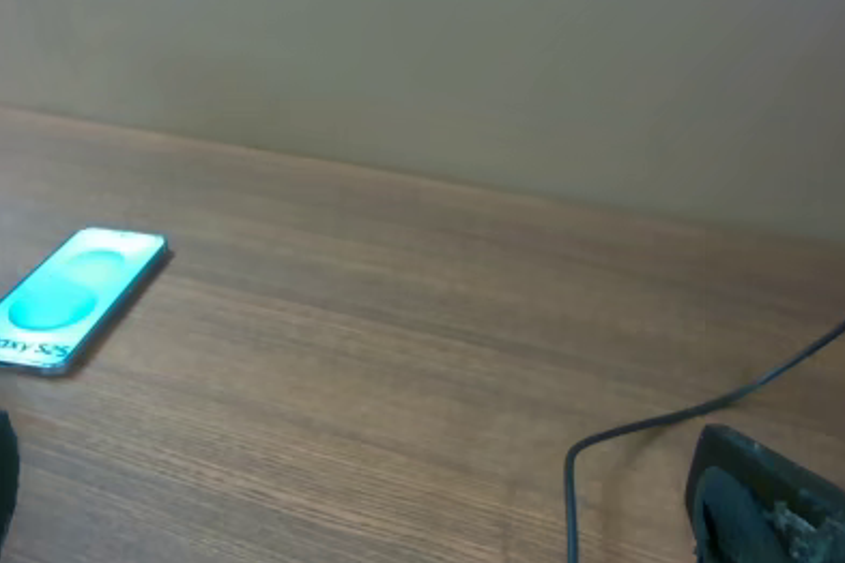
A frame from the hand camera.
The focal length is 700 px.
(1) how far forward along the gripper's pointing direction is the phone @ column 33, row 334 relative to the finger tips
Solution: 0.248 m
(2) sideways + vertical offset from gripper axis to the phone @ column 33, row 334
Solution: left by 0.181 m, then down by 0.156 m
